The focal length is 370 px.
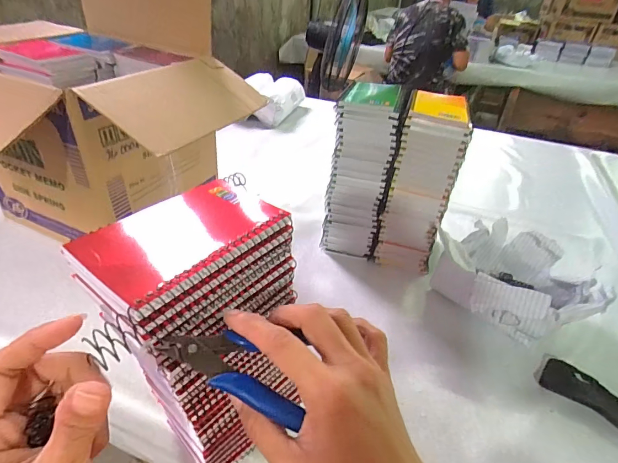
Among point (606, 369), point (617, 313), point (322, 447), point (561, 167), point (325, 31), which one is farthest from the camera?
point (325, 31)

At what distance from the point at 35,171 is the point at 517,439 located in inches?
29.84

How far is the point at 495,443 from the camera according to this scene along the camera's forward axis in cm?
42.8

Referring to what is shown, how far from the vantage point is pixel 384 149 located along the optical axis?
56.3 centimetres

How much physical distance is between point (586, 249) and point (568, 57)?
205.2 centimetres

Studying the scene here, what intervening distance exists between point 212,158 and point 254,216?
5.76 inches

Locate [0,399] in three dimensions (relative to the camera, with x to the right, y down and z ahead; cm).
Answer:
(-14.7, 8.0, 17.5)

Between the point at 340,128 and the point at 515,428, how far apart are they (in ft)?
1.51

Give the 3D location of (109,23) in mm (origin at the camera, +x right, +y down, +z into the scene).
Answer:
(-387, -403, 714)

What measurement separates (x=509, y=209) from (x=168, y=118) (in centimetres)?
74.2

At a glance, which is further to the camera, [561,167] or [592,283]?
[561,167]

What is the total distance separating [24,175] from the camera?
0.59 metres

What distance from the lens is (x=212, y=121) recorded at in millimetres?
538

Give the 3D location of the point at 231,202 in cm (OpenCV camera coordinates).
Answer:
(-6.5, -2.4, 31.0)

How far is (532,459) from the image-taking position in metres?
0.42

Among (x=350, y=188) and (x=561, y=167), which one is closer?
(x=350, y=188)

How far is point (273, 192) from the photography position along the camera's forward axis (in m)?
0.83

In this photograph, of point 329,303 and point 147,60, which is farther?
point 147,60

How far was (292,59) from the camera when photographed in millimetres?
2428

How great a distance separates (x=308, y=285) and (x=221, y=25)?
1.76 meters

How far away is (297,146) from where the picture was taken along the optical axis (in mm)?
1047

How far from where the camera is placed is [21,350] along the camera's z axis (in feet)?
0.60

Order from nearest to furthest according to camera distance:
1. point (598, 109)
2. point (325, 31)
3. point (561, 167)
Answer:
1. point (561, 167)
2. point (325, 31)
3. point (598, 109)
